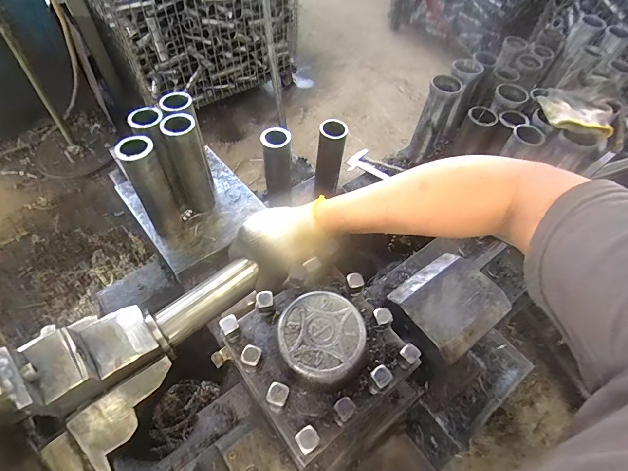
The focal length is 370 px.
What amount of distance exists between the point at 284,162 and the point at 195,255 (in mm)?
202

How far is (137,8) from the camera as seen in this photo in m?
1.540

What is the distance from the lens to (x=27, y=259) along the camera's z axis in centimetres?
155.9

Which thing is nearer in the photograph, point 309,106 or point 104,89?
point 104,89

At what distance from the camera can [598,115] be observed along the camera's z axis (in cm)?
63.9

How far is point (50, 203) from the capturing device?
5.641 ft

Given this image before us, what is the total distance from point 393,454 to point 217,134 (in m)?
1.936

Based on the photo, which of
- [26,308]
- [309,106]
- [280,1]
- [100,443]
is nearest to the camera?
[100,443]

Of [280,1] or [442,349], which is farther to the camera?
[280,1]

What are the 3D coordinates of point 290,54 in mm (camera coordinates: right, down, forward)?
(-131, -1022, 2072)

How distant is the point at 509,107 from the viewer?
68.8 centimetres

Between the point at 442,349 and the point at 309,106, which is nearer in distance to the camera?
the point at 442,349

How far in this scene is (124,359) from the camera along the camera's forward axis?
369mm

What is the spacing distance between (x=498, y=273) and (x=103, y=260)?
1.463 meters

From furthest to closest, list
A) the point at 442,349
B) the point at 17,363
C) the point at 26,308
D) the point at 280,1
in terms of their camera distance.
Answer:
the point at 280,1
the point at 26,308
the point at 442,349
the point at 17,363

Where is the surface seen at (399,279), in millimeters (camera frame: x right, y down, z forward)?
(155, 79, 661)

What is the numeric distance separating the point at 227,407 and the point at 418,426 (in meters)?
0.268

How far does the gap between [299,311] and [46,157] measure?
2.060 meters

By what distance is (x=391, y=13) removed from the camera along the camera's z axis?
2468 millimetres

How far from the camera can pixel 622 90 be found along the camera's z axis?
167.4 centimetres

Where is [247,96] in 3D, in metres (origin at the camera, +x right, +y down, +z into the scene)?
(-0.384, -0.807, 2.119)

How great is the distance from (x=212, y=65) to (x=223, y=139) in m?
0.379

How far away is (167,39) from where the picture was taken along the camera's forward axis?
5.566 feet
